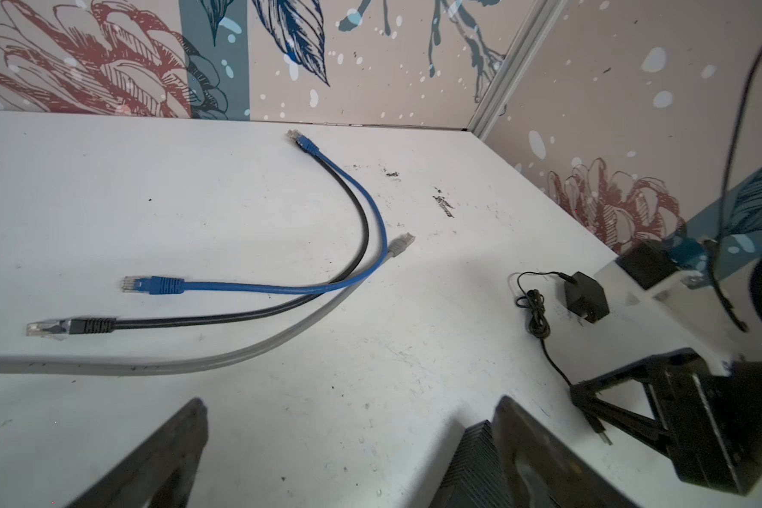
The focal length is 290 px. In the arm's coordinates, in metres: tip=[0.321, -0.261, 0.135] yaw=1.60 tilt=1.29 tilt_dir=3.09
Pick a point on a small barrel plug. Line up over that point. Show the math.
Small barrel plug: at (601, 432)
Where the gripper would land: (290, 487)
Offset right in the picture ≈ 0.274 m
Offset up in the picture ≈ 0.044 m
Picture right, in the arm's axes = (cos(yaw), sin(yaw)) = (cos(1.60), sin(1.60)) = (-0.029, 1.000)
Picture up, in the arm's axes = (-sin(yaw), cos(yaw)) = (-1.000, -0.029)
Move = offset right × picture right + offset up × picture up = 0.274 × (-0.029, 1.000) + 0.044 × (-1.000, -0.029) = (-0.052, 0.273) m
Target = tip + move = (0.321, -0.261) + (-0.052, 0.273) = (0.269, 0.012) m
Length of the move = √((-0.052)² + 0.273²) = 0.278 m
Lined up before moving (within 0.02 m)? 0.278 ≥ 0.02, so no
